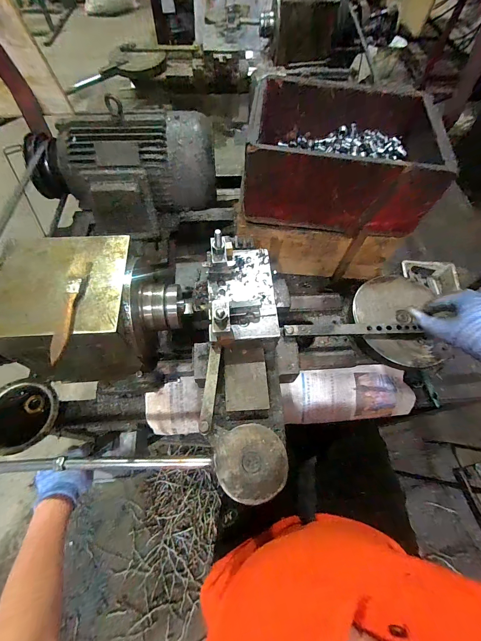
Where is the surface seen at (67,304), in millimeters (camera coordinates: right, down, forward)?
(-212, -19, 355)

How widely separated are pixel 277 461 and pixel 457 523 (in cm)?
120.1

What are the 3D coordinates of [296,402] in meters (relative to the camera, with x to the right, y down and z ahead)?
(0.113, 0.165, 0.586)

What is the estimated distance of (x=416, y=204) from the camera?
50.7 centimetres

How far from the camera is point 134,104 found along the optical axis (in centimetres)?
109.2

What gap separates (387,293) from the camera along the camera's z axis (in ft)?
1.86

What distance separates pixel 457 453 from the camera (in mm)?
1040

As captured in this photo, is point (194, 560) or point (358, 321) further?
point (194, 560)

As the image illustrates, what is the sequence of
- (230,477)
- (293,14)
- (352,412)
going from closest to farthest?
(230,477) < (352,412) < (293,14)

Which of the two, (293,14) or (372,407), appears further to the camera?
(293,14)

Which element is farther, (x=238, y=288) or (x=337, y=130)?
(x=337, y=130)

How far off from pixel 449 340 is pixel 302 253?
0.38 metres

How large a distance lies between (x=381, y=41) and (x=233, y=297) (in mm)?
1144

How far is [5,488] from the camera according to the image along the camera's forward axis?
47.49 inches

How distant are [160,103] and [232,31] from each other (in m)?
0.33

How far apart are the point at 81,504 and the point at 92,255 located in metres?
1.14

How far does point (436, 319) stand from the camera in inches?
15.12

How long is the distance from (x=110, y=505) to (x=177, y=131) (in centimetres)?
127.5

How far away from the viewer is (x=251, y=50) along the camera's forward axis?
1.06 meters

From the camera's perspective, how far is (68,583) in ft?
3.36

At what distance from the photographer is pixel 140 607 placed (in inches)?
39.16

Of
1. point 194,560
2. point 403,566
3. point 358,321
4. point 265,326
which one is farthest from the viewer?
point 194,560

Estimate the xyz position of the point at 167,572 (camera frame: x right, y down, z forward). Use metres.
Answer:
(-0.260, 0.900, 1.033)
